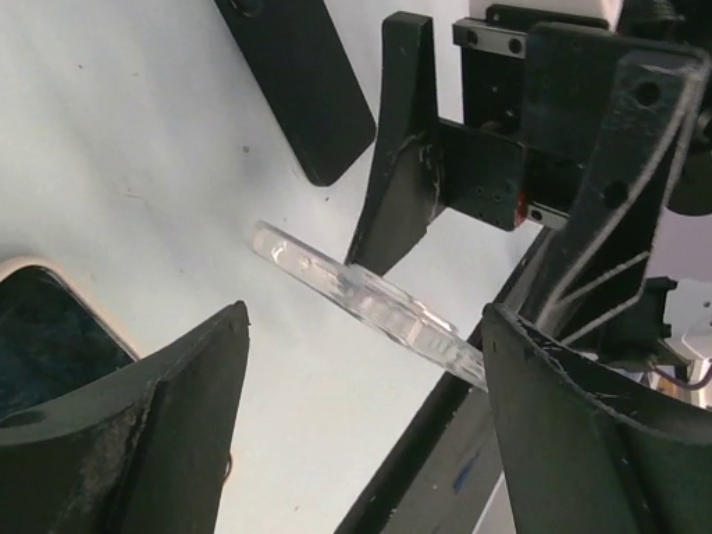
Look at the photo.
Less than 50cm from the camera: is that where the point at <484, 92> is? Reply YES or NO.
YES
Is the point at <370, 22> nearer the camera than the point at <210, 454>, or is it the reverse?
point at <210, 454>
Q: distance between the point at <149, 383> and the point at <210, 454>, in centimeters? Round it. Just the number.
3
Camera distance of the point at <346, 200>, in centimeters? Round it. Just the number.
36
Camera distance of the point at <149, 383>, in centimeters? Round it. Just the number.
9
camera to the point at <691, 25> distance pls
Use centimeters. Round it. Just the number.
22
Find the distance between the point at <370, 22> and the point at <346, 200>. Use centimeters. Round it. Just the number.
13
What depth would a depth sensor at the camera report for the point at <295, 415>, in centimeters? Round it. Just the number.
33
